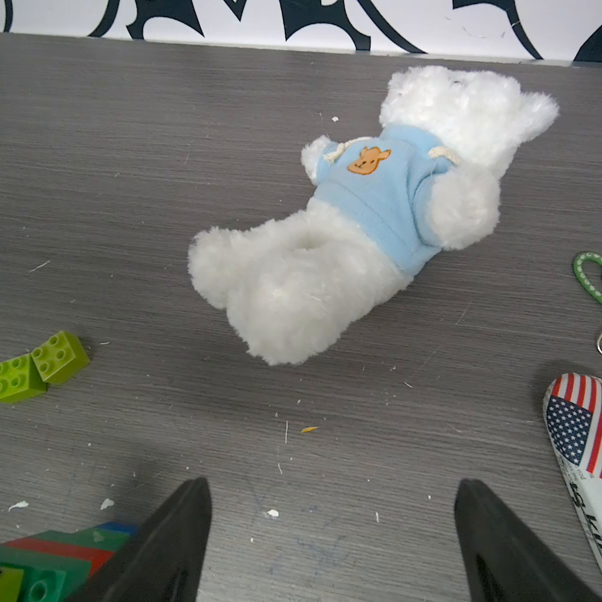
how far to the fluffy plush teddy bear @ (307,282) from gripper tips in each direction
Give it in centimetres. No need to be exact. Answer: Go 2 centimetres to the left, 2 centimetres up and 11 centimetres forward.
